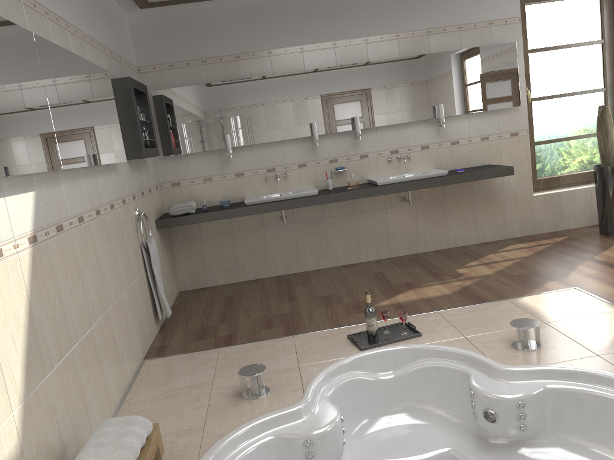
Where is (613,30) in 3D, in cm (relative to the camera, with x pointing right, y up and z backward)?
(307, 200, -534)

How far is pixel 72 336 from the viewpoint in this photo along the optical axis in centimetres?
243

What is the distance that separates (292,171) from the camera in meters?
5.10

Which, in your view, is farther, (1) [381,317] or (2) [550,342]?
(1) [381,317]

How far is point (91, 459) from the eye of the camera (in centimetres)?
200

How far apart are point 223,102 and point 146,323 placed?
218 centimetres

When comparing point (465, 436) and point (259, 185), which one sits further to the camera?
point (259, 185)

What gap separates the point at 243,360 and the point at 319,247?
213 cm

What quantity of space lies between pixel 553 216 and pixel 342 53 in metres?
2.69

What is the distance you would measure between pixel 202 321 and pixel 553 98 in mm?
4099

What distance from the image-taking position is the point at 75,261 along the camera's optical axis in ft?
8.55

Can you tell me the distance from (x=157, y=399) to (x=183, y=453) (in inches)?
25.0

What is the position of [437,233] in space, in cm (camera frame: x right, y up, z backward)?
(131, -3, -533)

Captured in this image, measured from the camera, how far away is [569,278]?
3.92m

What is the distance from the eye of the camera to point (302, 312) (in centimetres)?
402

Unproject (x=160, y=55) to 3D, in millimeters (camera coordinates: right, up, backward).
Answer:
(-1332, 1588, -4832)

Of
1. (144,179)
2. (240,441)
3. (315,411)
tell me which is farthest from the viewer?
(144,179)

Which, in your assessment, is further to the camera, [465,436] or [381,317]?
[381,317]

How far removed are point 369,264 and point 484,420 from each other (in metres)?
2.64

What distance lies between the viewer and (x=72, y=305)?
2.49m

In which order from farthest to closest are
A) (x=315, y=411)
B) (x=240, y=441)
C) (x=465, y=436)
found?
(x=465, y=436) > (x=315, y=411) > (x=240, y=441)

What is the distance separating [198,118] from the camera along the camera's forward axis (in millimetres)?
4865

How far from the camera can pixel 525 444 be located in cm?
262
